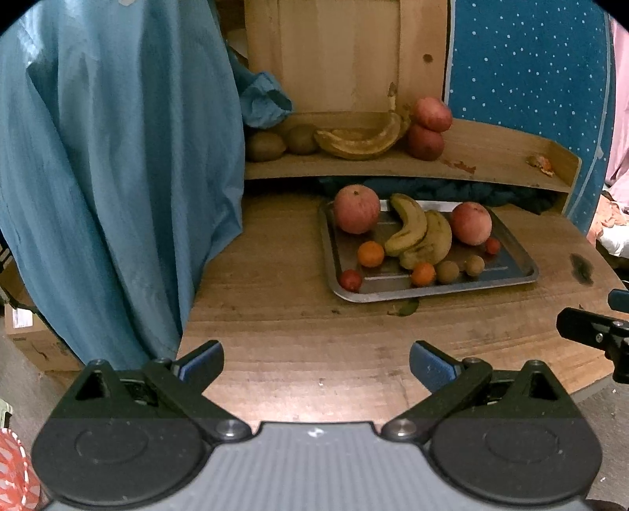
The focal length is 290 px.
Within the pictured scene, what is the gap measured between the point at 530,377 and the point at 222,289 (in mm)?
340

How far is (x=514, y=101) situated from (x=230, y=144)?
1.826ft

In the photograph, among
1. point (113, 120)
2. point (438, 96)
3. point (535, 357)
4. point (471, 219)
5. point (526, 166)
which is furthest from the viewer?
point (526, 166)

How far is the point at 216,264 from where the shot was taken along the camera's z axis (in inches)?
15.06

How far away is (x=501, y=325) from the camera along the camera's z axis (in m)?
0.323

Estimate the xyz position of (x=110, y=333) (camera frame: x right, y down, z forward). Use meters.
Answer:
(-0.232, 0.067, 0.265)

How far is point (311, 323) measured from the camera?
32.8 cm

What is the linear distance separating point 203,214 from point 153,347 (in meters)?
0.181

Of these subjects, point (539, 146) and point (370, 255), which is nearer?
point (370, 255)

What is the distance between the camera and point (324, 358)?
0.982 ft

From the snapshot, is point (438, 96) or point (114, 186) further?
point (438, 96)

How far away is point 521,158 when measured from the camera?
0.507 metres

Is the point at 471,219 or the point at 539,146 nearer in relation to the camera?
the point at 471,219

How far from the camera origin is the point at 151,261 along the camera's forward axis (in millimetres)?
261

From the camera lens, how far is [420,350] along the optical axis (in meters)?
0.121

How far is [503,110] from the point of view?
1.459 feet

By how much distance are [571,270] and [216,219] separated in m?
0.609

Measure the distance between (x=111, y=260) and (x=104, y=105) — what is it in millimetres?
160

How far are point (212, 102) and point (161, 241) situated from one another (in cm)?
19.3

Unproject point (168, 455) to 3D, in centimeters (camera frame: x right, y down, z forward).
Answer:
(-3.1, 3.7, 4.6)

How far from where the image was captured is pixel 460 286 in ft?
1.115

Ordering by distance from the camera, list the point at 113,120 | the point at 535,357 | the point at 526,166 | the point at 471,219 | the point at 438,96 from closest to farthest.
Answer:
1. the point at 113,120
2. the point at 535,357
3. the point at 471,219
4. the point at 438,96
5. the point at 526,166

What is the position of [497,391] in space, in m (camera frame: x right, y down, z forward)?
(0.061, 0.040, 0.080)
